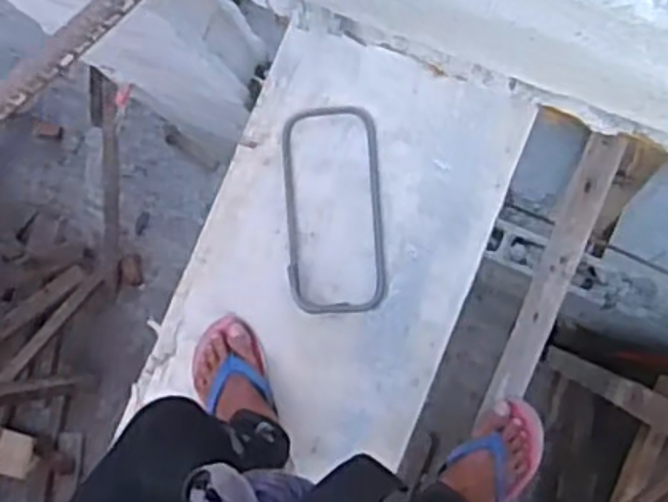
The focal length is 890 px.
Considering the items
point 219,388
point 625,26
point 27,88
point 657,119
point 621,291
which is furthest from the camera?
point 621,291

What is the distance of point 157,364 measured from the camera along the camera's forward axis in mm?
1347

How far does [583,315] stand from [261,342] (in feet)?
5.66

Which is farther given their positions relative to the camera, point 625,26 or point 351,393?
point 351,393

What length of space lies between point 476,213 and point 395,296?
0.17m

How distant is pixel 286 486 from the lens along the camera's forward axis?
0.45 metres

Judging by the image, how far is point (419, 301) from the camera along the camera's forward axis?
129.5 cm

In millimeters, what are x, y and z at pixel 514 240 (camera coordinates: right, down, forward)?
(428, -24, 2091)

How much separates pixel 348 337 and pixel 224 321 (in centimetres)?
18.5

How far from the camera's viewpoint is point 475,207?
1303 mm

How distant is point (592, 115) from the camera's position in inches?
27.27

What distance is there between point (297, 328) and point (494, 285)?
1677 millimetres

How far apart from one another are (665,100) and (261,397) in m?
0.84

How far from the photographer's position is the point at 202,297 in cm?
133.8

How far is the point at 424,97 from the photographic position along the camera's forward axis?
4.384 ft

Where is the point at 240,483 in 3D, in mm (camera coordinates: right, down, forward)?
(-47, 116, 446)

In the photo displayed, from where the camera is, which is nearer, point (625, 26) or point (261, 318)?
point (625, 26)

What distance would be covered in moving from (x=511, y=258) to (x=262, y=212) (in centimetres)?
92.0

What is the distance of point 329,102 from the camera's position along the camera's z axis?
4.468ft

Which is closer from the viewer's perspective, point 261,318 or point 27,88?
point 27,88

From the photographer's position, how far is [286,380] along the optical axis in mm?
1309

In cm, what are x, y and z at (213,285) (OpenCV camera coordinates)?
(-18.0, 5.1, 133.8)

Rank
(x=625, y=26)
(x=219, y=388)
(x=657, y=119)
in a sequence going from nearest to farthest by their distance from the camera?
(x=625, y=26), (x=657, y=119), (x=219, y=388)
